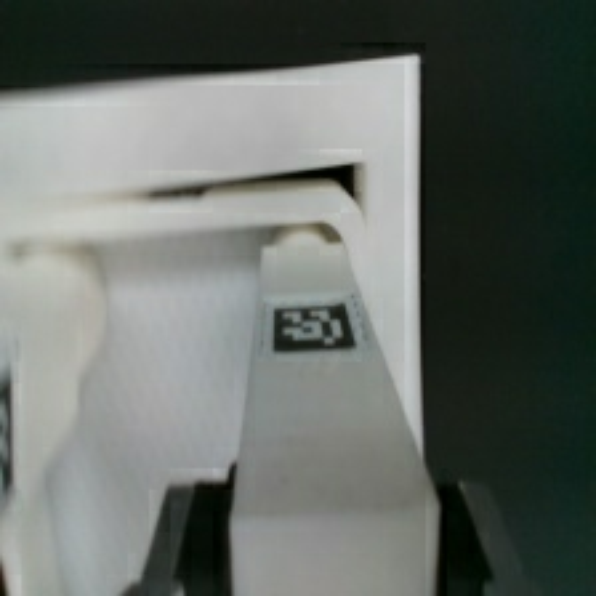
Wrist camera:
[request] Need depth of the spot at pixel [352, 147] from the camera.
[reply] I'd estimate 161 millimetres.
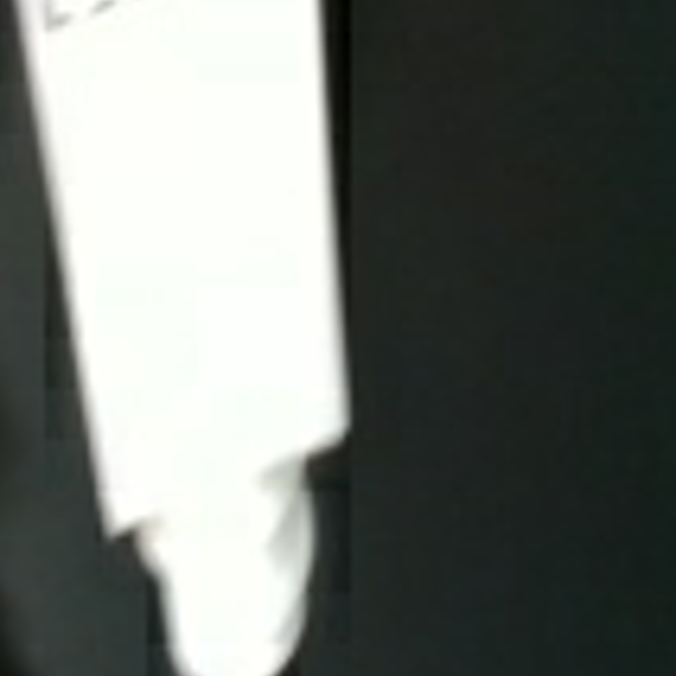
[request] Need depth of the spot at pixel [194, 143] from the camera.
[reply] I'd estimate 109 millimetres.
